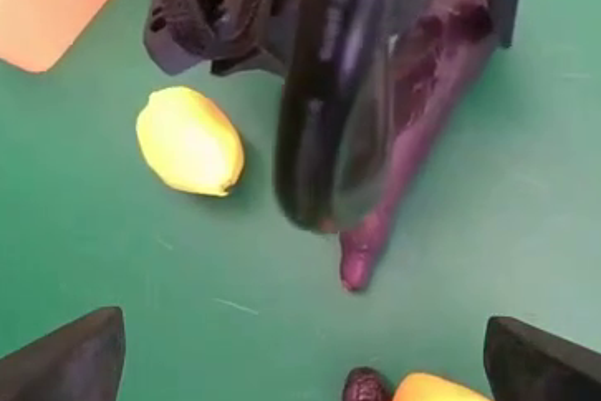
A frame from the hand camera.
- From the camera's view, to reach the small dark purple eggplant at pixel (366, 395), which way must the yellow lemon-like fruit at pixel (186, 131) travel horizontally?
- Right.
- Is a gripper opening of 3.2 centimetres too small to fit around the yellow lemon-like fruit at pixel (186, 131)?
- Yes.
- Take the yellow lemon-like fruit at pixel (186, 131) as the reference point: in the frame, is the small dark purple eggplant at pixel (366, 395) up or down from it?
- Down.
